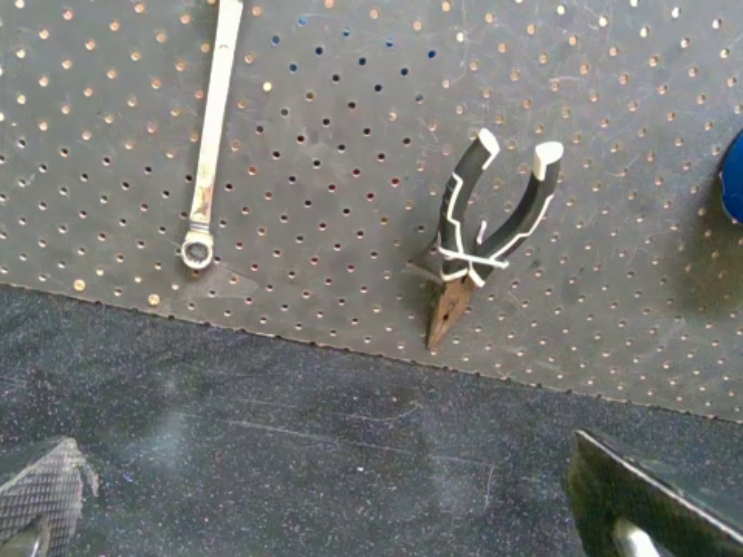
If I wanted my jaws lined up with the silver wrench, how far would I slide sideways in mm? Positive means right.
=> -95
What is the lateral distance, with direction, from the gripper tips to the pegboard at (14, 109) in mm? Count right as positive.
=> -198
To aim straight at the pegboard, how far up or down in the gripper's own frame should the gripper travel in mm? Use signs: + is up.
=> +32
Which way to the pliers from the tool tip, left or right?
=> right
how far forward along the gripper's axis is the pliers relative to the finger tips
I need it in mm.
=> 217
